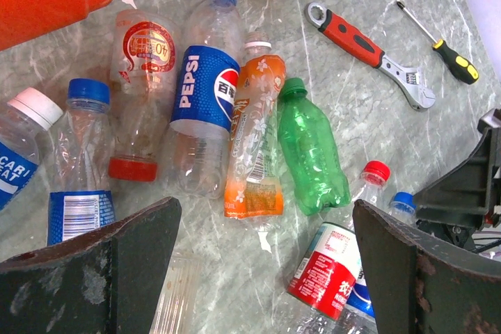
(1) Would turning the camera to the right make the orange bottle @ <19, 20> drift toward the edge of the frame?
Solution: yes
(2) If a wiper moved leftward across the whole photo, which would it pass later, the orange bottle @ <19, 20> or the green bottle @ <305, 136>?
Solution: the orange bottle
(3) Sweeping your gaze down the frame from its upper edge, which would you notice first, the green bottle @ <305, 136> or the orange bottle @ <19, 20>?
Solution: the orange bottle
